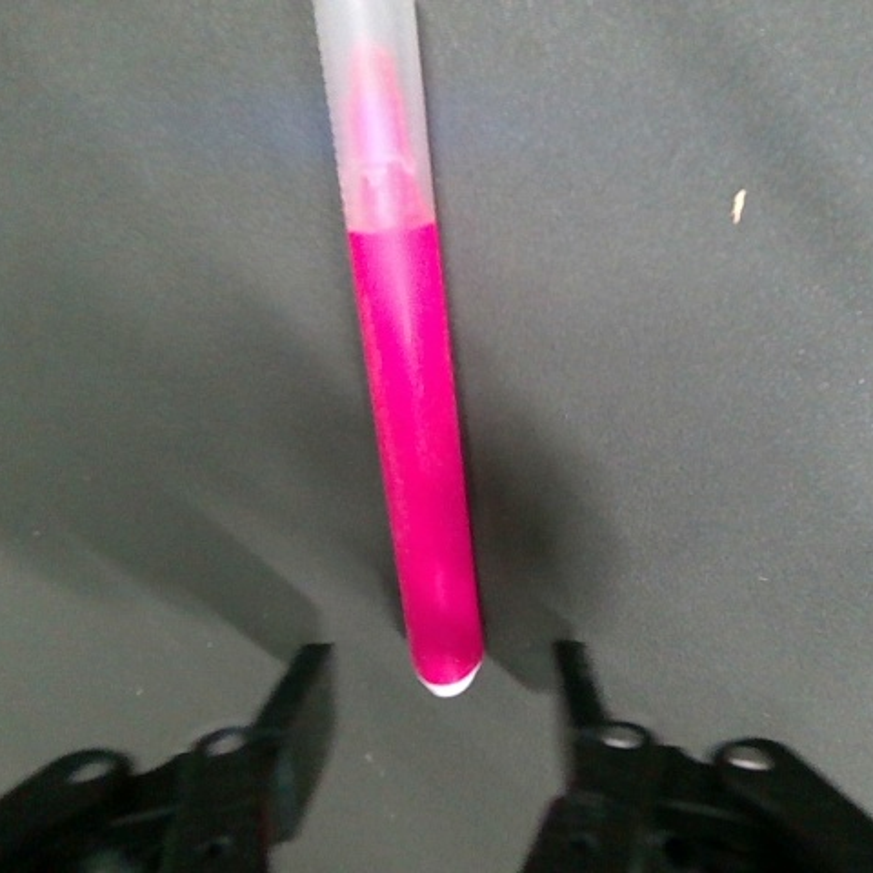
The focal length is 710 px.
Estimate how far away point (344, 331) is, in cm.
13.5
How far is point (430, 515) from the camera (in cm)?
13.7
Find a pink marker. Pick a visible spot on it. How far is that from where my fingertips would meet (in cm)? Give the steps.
Where the fingertips would meet: pixel (445, 710), depth ≈ 16.4 cm
Pink marker: pixel (410, 437), depth ≈ 13.0 cm
Ahead = object depth − fingertip depth = 13.0 − 16.4 = -3.4 cm
Right of the fingertips ≈ -0.4 cm
Down from the fingertips ≈ -6.4 cm
Distance = √(ahead² + right² + down²) = √((-3.4)² + (-0.4)² + (-6.4)²) = 7.3 cm
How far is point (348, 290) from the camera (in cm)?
13.1
